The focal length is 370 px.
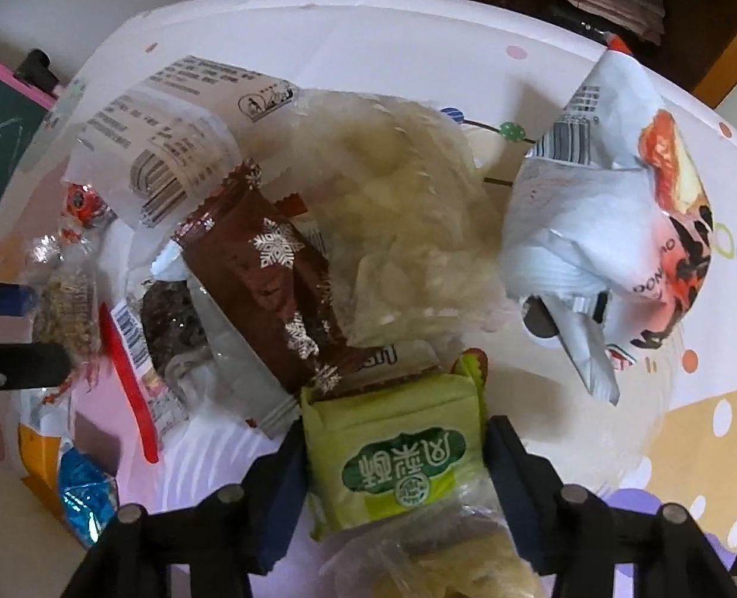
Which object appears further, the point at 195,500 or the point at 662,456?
the point at 195,500

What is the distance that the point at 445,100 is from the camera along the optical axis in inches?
5.51

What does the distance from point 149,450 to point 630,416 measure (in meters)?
0.187

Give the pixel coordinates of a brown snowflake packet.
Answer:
(262, 274)

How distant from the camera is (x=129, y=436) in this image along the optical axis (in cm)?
12.5

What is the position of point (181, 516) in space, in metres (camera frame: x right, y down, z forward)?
(-0.045, 0.049, 0.065)

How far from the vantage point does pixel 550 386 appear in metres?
0.107

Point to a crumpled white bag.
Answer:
(607, 215)

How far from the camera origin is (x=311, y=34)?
0.540 feet

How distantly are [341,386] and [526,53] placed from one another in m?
0.181

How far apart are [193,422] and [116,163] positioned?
96mm

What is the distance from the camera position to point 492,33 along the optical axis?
0.149 m

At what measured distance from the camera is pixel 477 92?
0.139 meters

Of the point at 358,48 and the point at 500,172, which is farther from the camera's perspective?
the point at 358,48

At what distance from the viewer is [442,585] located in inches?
3.41

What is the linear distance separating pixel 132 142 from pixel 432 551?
16.3 cm

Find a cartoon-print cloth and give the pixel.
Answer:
(339,25)

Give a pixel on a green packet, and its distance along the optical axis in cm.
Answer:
(400, 453), 9.4 cm

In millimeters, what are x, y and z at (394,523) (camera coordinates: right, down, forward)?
(7, 75, 104)

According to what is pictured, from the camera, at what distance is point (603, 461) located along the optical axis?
9.8 cm
